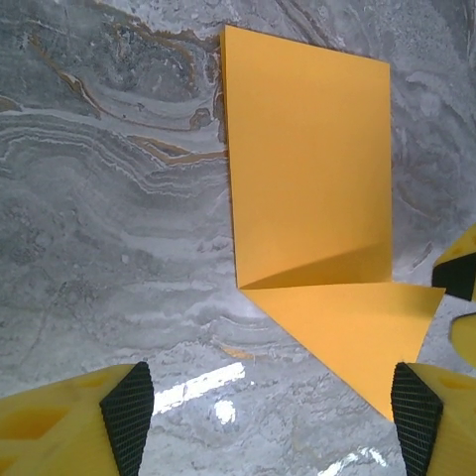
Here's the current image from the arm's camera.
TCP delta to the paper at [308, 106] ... Right 16 mm, up 51 mm, forward 109 mm
